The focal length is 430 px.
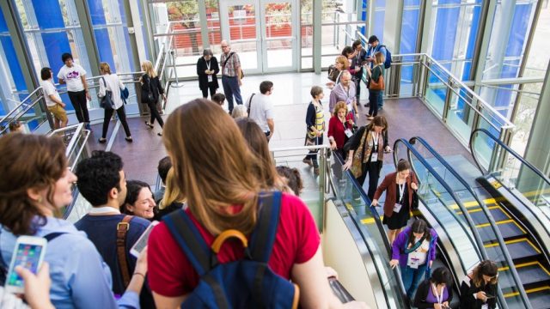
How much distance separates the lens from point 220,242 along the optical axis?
1.20m

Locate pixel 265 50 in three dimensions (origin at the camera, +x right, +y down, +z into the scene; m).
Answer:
(-0.29, -3.10, 12.65)

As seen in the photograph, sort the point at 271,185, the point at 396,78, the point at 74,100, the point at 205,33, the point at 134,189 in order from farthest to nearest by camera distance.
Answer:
1. the point at 205,33
2. the point at 396,78
3. the point at 74,100
4. the point at 134,189
5. the point at 271,185

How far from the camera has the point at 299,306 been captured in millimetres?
1434

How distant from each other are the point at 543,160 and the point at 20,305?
8320 millimetres

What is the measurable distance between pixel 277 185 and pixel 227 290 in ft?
1.37

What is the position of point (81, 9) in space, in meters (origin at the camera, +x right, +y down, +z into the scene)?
(-4.08, -3.05, 8.98)

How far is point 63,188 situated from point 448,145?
7.86 m

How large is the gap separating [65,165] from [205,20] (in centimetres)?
1085

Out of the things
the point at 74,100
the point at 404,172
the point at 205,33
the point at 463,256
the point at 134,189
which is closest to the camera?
the point at 134,189

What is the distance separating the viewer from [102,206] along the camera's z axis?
2389mm

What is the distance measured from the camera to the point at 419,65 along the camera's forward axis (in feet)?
31.4

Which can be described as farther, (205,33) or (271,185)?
(205,33)

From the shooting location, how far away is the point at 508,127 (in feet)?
22.3

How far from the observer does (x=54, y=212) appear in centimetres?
173

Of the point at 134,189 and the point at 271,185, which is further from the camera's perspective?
the point at 134,189

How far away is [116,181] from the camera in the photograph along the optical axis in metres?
2.43

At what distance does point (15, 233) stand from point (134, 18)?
8446 mm

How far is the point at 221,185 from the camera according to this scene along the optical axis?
1.23 meters

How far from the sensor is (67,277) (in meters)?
1.60

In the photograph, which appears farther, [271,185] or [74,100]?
[74,100]

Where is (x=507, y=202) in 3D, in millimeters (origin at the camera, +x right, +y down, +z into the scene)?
(3847, 789, 7059)

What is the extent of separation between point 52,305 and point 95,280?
18 cm
